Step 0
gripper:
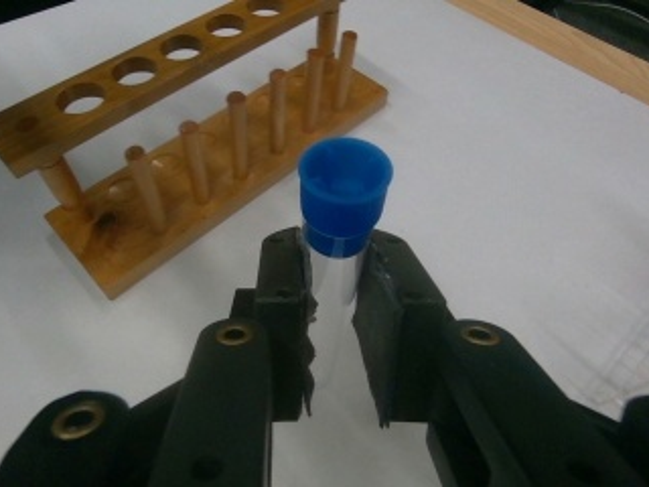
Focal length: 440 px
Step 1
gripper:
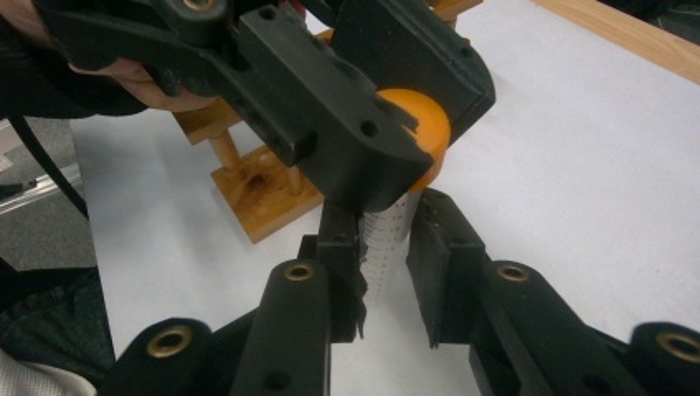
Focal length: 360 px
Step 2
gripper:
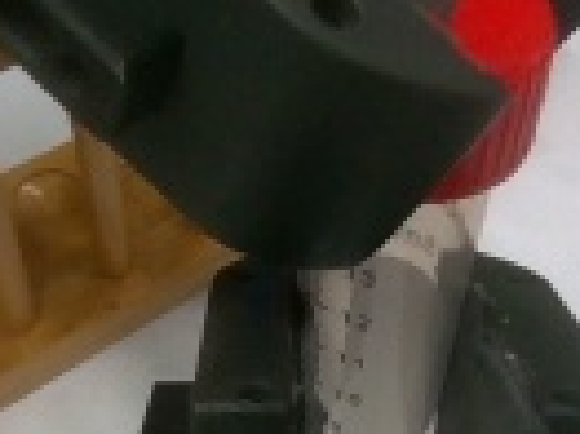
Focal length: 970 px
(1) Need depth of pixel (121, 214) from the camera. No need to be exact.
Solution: Around 251 mm
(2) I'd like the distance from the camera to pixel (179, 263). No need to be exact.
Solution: Around 272 mm
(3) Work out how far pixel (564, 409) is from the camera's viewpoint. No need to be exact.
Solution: Around 72 mm
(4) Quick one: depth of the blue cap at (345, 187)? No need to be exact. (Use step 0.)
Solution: Around 73 mm
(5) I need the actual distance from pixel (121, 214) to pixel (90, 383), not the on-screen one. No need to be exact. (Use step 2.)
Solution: Around 48 mm
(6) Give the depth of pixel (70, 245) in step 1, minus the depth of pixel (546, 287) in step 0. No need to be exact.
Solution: 813 mm
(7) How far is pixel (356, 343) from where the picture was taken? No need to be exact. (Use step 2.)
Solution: Around 82 mm
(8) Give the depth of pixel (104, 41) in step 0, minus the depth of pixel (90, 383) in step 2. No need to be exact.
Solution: 107 mm
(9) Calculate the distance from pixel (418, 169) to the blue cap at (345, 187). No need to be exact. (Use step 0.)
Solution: Around 245 mm
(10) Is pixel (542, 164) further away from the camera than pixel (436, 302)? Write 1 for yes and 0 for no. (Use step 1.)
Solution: 1
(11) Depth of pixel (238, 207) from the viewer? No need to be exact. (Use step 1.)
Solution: Around 253 mm
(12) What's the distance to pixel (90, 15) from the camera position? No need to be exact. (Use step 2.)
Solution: Around 62 mm
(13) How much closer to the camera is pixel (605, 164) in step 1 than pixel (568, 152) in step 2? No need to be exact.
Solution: 54 mm
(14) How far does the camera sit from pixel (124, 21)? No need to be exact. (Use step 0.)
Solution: Around 386 mm
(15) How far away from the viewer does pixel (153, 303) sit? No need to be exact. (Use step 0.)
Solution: Around 235 mm
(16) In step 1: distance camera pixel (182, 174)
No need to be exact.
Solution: Around 294 mm
